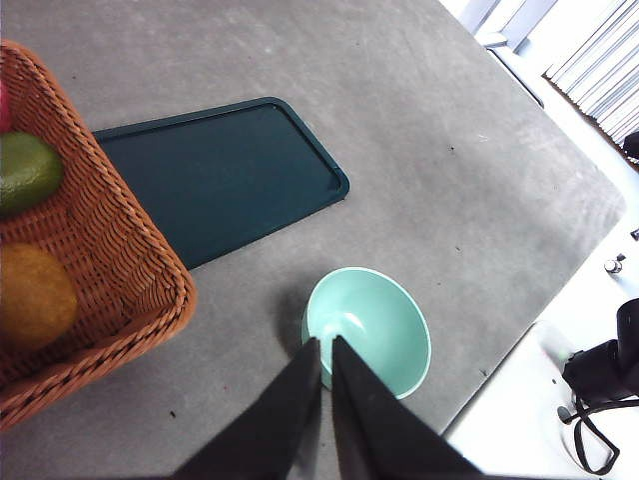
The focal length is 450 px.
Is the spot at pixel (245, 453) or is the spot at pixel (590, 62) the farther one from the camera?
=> My answer is the spot at pixel (590, 62).
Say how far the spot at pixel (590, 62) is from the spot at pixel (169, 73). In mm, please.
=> My estimate is 3282 mm.
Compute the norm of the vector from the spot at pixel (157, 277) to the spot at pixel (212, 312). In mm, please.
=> Around 74 mm, point to point.
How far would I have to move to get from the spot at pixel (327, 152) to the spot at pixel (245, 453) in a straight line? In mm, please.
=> 508 mm
